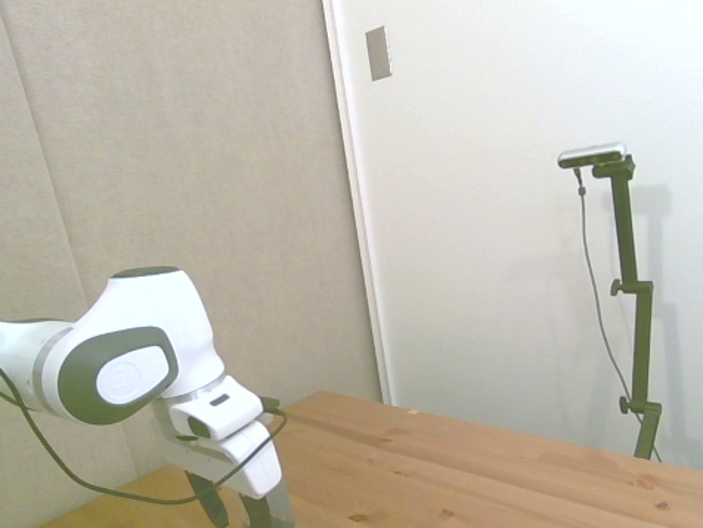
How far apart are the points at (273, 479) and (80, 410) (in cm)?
20.5
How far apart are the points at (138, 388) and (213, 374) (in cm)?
9.5
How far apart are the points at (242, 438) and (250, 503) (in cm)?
9.6
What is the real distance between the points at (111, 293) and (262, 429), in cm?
20.4
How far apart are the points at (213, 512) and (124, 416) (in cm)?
24.0
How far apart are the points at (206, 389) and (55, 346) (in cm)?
14.8
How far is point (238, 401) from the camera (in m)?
0.621
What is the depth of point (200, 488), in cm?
72.2
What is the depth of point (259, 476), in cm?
61.5
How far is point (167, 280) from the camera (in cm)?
59.1
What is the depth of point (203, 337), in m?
0.618
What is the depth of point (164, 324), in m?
0.583
